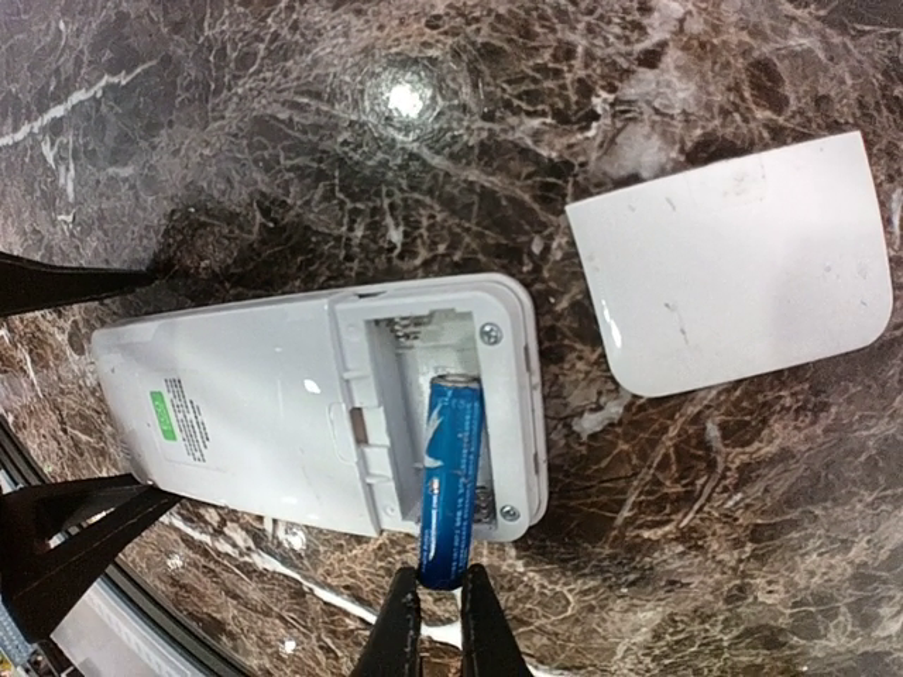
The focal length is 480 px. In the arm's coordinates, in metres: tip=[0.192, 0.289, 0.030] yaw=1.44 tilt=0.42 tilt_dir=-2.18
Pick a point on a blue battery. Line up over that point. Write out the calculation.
Blue battery: at (456, 395)
Going straight down, the gripper lands at: (469, 533)
Offset right in the picture ≈ 0.002 m
Offset up in the picture ≈ 0.044 m
Picture right, in the arm's axes = (cos(yaw), sin(yaw)) = (cos(1.44), sin(1.44)) = (0.130, 0.991)
Picture up, in the arm's axes = (-sin(yaw), cos(yaw)) = (-0.991, 0.130)
Move = offset right × picture right + offset up × picture up = 0.002 × (0.130, 0.991) + 0.044 × (-0.991, 0.130) = (-0.043, 0.008) m
New position = tip + move = (0.192, 0.289) + (-0.043, 0.008) = (0.149, 0.297) m
Length of the move = √((-0.043)² + 0.008²) = 0.044 m
Lined up before moving (within 0.02 m)? 0.044 ≥ 0.02, so no
